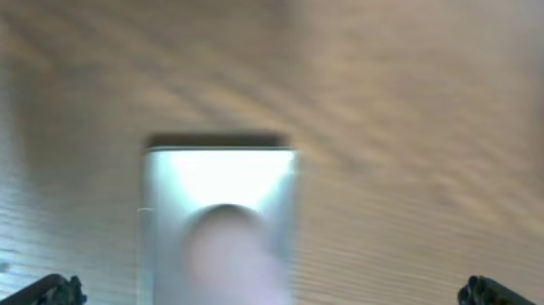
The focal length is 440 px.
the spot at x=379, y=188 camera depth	28.1 cm
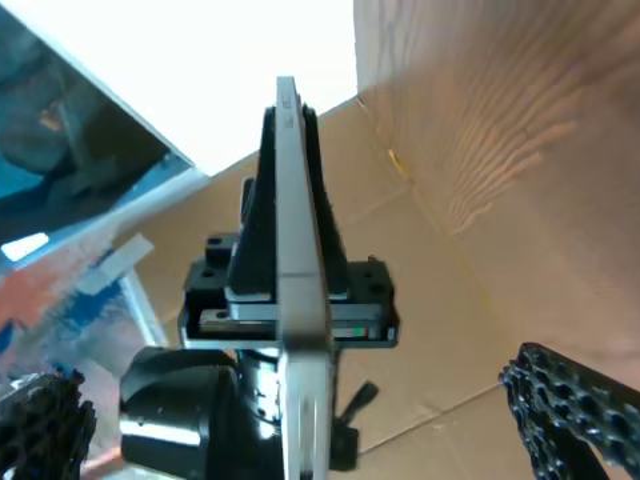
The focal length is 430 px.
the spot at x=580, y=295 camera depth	45.4 cm
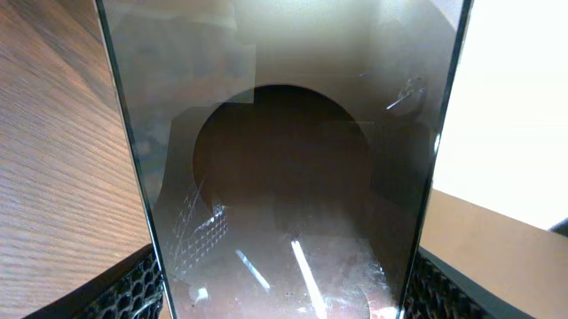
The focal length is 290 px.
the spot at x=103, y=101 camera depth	15.8 cm
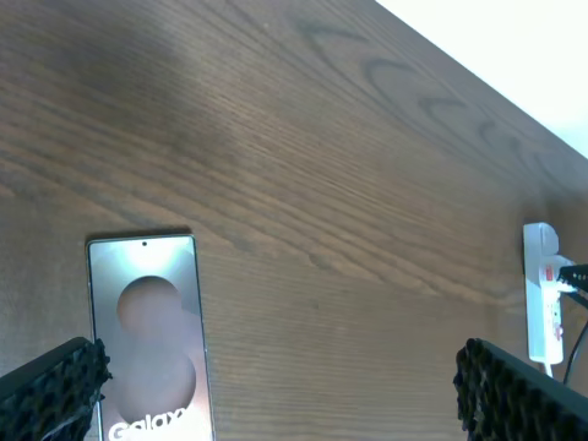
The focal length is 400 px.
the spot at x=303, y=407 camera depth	35.3 cm
